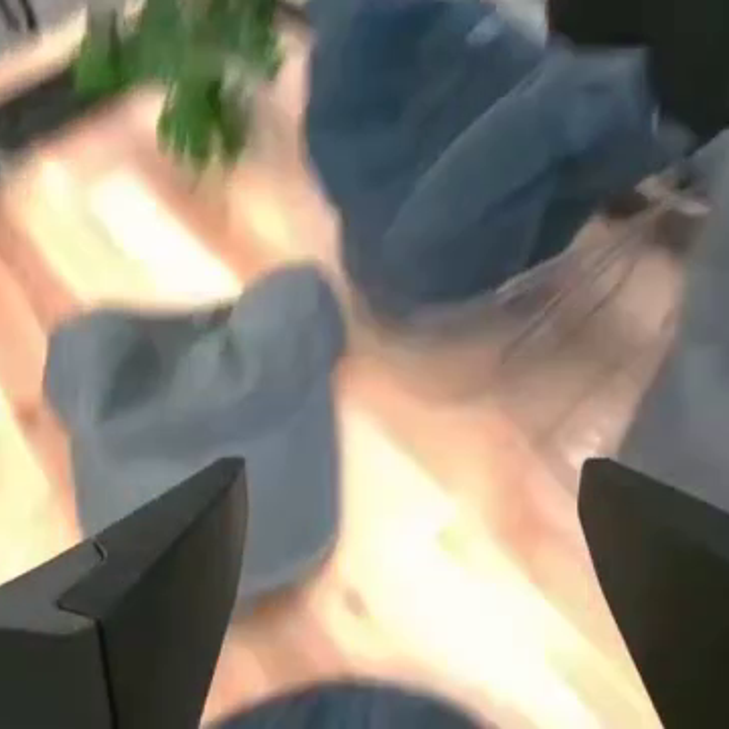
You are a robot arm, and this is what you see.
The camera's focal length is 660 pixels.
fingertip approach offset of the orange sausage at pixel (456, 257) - No orange sausage visible.
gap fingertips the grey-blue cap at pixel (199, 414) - 25 centimeters.
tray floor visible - No.
